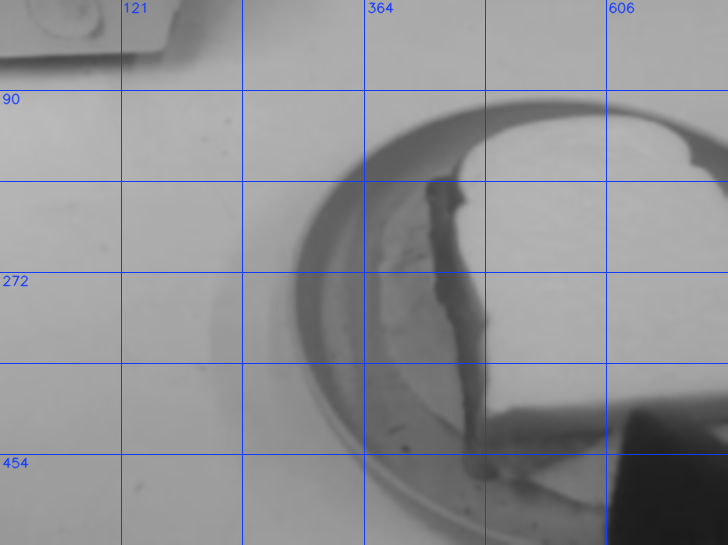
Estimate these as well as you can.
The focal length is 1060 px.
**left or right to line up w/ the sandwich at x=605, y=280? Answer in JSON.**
{"answer": "right"}

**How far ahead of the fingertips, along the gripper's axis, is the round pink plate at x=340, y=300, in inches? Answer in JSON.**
{"answer_in": 11.2}

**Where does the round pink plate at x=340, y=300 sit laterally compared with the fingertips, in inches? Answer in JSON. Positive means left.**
{"left_in": -1.1}

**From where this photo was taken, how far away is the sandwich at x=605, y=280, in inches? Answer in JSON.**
{"answer_in": 14.6}

